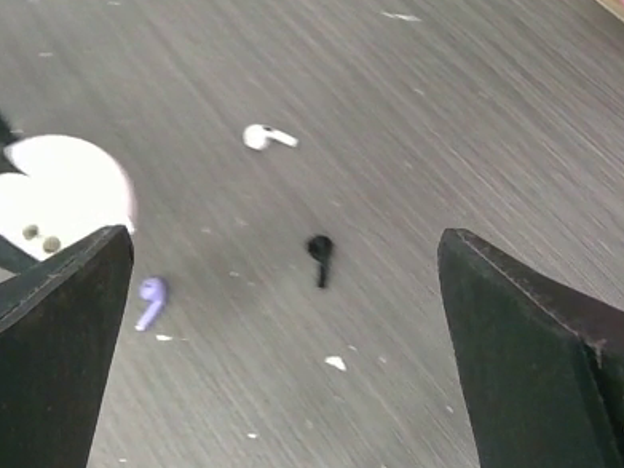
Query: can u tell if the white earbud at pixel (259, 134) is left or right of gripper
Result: left
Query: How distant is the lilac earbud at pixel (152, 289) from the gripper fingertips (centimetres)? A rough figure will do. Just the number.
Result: 26
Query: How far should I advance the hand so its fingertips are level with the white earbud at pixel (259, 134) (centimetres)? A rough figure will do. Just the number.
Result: 20
